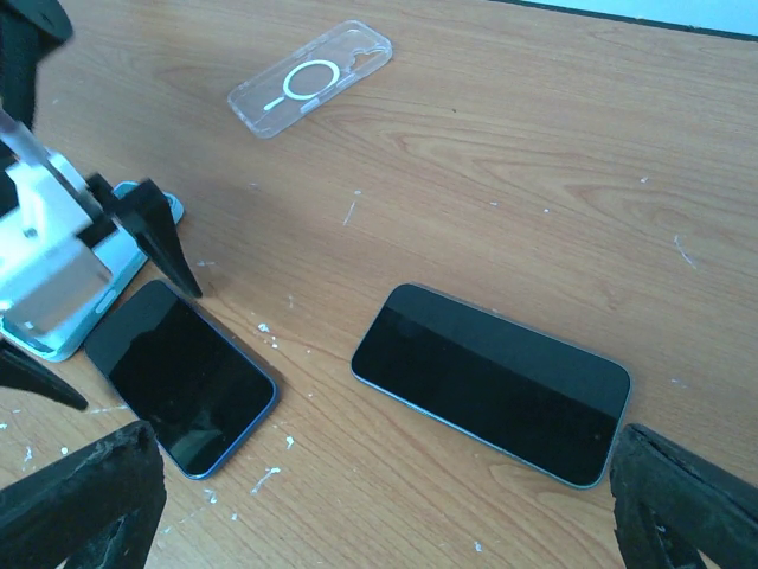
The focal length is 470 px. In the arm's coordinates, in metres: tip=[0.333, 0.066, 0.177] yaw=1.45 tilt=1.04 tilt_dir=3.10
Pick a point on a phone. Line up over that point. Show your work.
Phone: pixel (533, 396)
Going straight down, the gripper lands at: (431, 517)
Gap right in the image ≈ 0.059 m
Gap up in the image ≈ 0.057 m
Image right, in the arm's axes = (cos(yaw), sin(yaw)) = (cos(1.45), sin(1.45)) = (0.121, 0.993)
Image up, in the arm's axes = (-sin(yaw), cos(yaw)) = (-0.993, 0.121)
Move = gap right × image right + gap up × image up = 0.059 × (0.121, 0.993) + 0.057 × (-0.993, 0.121) = (-0.049, 0.065) m
Goal = tip + move = (0.333, 0.066) + (-0.049, 0.065) = (0.284, 0.131) m
Length of the move = √((-0.049)² + 0.065²) = 0.081 m
Lined up before the move (within 0.02 m)? 0.081 ≥ 0.02, so no
